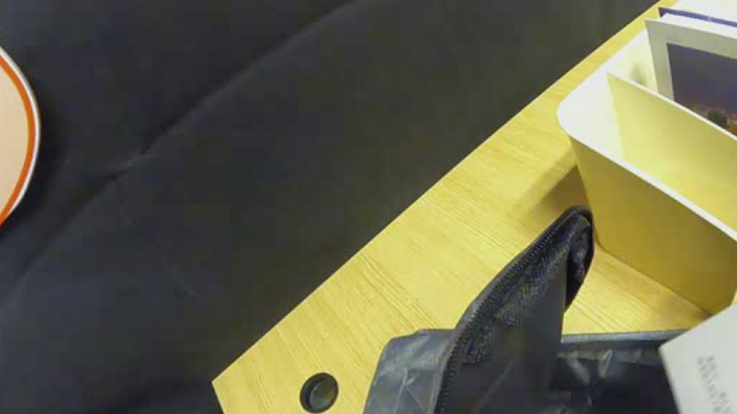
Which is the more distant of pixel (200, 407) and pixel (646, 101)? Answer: Comparing how far pixel (200, 407) and pixel (646, 101) are from the camera, the farther is pixel (200, 407).
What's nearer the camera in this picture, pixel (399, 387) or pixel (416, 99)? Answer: Between pixel (399, 387) and pixel (416, 99), the one that comes first in depth is pixel (399, 387).
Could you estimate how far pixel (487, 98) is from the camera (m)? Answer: The z-distance from the camera to pixel (487, 98) is 0.619 metres.
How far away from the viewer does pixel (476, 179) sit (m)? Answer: The distance from the camera to pixel (476, 179) is 0.628 metres.
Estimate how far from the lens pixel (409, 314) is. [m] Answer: The distance between the lens and pixel (409, 314) is 0.539 metres.
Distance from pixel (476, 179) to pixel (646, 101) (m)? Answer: The vector from pixel (646, 101) to pixel (476, 179) has a length of 0.301 metres.
